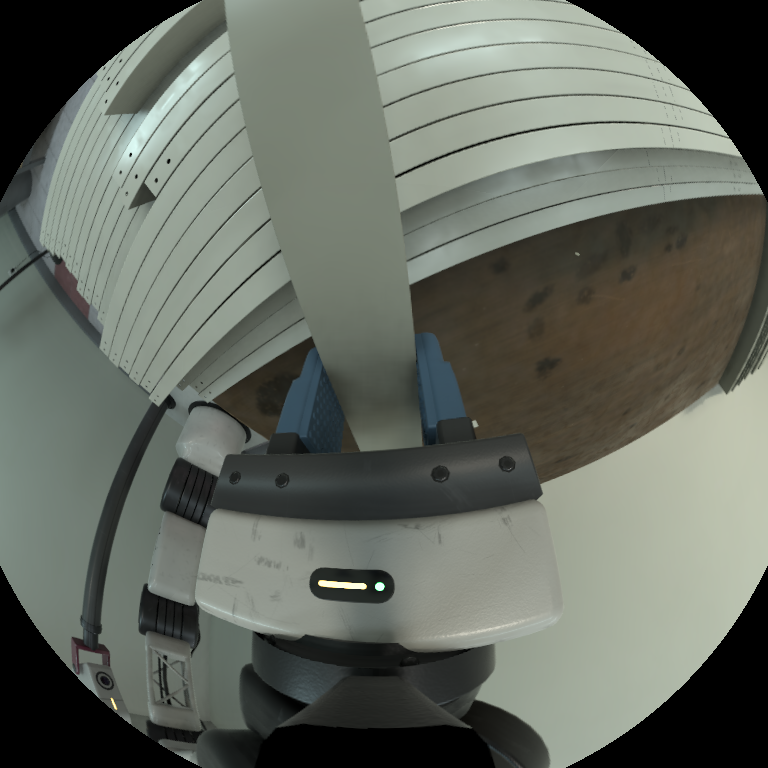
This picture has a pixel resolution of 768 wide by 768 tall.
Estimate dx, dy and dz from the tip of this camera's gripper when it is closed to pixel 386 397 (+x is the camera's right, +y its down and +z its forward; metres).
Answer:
(0.005, 0.015, -0.008)

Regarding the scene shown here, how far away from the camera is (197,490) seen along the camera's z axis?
1.460 feet

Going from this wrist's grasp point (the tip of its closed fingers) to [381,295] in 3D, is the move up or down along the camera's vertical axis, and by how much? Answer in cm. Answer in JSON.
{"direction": "up", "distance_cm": 2.3}

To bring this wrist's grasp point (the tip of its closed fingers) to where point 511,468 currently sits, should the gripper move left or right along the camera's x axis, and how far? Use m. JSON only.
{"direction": "right", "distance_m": 0.036}

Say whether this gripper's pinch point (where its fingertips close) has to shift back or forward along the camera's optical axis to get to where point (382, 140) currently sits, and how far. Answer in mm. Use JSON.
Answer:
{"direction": "back", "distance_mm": 83}

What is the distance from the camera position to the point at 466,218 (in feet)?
0.498

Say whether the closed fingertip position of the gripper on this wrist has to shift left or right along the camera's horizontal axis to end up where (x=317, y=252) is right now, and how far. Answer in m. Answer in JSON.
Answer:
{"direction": "left", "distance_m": 0.018}

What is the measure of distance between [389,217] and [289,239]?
0.106 feet

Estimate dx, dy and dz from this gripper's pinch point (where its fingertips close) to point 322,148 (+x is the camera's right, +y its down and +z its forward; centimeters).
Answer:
(-1.3, -5.8, -8.2)

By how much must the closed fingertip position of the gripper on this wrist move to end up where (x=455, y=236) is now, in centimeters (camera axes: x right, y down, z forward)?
(5.7, -10.1, 3.1)

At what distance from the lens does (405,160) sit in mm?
98

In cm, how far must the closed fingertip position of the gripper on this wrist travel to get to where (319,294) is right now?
5.5

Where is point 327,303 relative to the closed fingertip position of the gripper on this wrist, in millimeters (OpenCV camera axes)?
(-16, -21, -44)

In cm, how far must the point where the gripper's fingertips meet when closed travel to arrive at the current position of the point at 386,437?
4.4

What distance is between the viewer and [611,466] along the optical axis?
65.2 centimetres

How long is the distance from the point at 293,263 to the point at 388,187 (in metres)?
0.039

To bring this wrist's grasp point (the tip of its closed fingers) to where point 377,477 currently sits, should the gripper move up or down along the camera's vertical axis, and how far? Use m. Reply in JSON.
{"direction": "down", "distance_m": 0.032}

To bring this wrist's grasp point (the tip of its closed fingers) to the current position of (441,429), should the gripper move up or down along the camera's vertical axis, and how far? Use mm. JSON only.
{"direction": "down", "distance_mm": 22}

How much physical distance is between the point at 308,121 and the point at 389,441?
6.16 inches

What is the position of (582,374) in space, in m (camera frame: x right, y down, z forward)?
(0.309, -0.015, 0.315)
